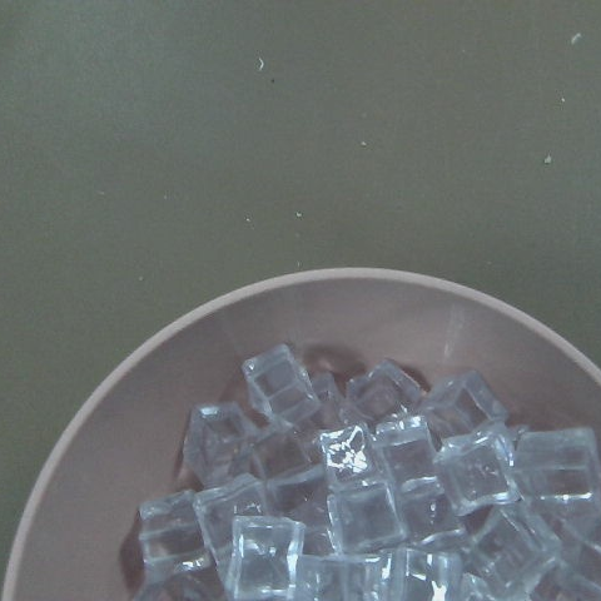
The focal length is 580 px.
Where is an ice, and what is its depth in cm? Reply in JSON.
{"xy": [266, 550], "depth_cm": 19.7}
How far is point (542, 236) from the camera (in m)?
0.28
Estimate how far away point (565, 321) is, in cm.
27.6
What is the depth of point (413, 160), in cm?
29.3
